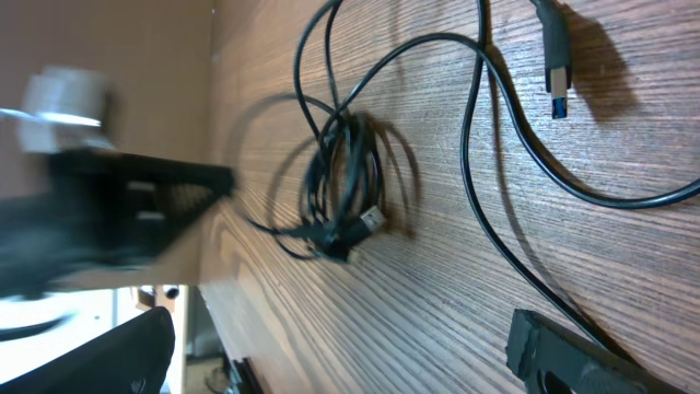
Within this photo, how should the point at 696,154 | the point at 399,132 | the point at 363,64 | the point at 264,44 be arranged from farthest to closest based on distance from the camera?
1. the point at 264,44
2. the point at 363,64
3. the point at 399,132
4. the point at 696,154

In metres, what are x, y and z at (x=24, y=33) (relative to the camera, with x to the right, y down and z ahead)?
(-0.557, -0.282, 0.609)

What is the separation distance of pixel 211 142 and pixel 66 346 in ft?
6.87

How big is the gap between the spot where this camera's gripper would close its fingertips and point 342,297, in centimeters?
17.8

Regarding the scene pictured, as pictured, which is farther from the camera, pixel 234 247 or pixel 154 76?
pixel 154 76

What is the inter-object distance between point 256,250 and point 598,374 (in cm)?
42.0

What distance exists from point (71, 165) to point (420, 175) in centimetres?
19.6

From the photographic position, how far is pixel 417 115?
0.664ft

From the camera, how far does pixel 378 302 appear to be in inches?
9.05

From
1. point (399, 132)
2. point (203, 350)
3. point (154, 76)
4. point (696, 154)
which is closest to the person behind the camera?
point (696, 154)

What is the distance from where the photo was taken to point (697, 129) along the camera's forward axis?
0.10 metres

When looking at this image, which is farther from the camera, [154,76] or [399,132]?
[154,76]

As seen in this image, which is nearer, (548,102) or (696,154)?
(696,154)

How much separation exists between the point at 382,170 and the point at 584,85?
12.2 centimetres

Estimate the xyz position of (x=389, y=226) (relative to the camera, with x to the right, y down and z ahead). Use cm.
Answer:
(2.7, 1.8, 22.1)

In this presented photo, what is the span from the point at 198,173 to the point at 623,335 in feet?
0.78

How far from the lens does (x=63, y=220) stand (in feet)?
0.64

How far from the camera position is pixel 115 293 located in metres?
2.09

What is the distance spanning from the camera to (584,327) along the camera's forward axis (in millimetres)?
125

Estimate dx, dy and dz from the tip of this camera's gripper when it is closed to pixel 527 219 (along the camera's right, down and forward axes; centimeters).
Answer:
(7.4, -2.5, 5.0)

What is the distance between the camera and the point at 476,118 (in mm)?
167

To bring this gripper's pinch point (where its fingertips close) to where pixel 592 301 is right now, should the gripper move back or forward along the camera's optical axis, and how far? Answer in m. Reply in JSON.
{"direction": "forward", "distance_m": 0.029}

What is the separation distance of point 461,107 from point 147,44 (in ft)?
2.40

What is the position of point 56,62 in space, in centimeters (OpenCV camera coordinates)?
(-52.4, -24.1, 63.4)

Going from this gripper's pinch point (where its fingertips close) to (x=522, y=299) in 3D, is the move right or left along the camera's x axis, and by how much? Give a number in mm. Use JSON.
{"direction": "right", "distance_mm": 73}

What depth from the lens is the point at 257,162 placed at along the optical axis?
1.500 ft

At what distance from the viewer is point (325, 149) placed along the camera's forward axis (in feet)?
0.91
